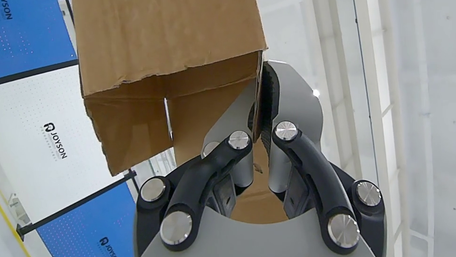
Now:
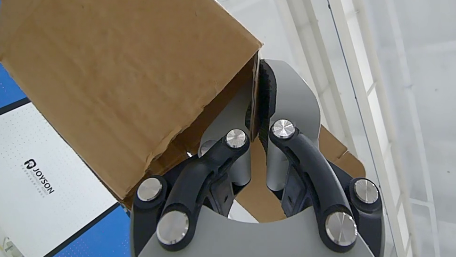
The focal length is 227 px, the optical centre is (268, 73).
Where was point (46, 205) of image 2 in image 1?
[57, 169]
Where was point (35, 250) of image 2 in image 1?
[38, 210]
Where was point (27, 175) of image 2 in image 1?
[44, 137]
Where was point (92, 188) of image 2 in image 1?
[102, 160]
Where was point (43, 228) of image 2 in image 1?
[49, 191]
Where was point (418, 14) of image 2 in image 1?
[446, 41]
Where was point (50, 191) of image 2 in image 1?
[63, 156]
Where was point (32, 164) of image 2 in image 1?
[51, 127]
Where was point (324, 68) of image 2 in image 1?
[341, 81]
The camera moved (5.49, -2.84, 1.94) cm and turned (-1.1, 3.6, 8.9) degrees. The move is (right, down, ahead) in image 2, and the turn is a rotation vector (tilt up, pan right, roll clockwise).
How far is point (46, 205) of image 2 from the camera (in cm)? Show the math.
Match in image 1: (57, 169)
Lens distortion: too large to triangulate
Estimated depth ~ 205.5 cm
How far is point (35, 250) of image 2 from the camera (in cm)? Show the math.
Match in image 1: (38, 210)
Lens distortion: too large to triangulate
Estimated depth ~ 196.5 cm
